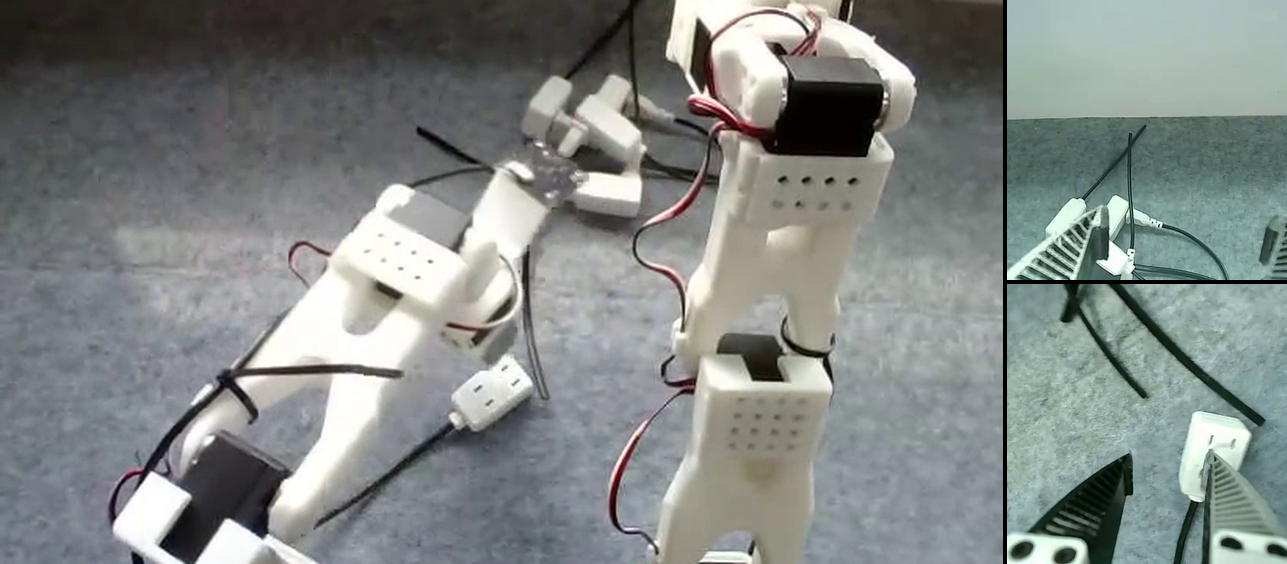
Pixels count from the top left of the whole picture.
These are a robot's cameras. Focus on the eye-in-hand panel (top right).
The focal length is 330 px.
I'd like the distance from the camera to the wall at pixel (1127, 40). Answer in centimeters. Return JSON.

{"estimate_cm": 34.2}

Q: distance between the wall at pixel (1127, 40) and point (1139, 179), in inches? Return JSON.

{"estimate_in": 6.1}

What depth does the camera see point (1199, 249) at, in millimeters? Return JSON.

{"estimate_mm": 341}

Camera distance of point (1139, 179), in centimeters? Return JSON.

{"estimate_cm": 38.6}

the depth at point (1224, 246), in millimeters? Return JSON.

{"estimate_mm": 343}

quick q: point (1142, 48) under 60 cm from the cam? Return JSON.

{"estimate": true}

